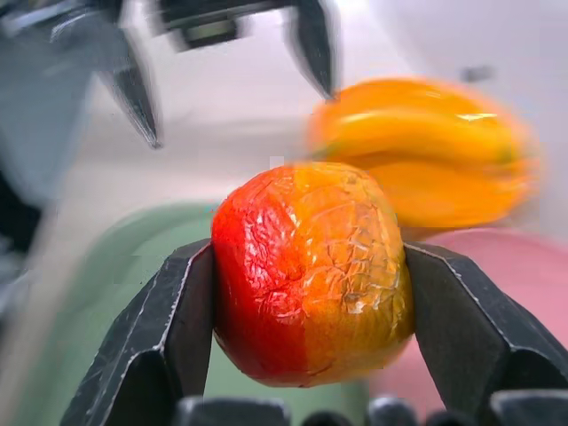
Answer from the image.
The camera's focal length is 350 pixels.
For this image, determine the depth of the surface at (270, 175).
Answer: 95 mm
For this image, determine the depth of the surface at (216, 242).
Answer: 91 mm
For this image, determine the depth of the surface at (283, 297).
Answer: 77 mm
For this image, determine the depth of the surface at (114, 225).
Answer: 266 mm
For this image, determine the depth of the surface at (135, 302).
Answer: 66 mm
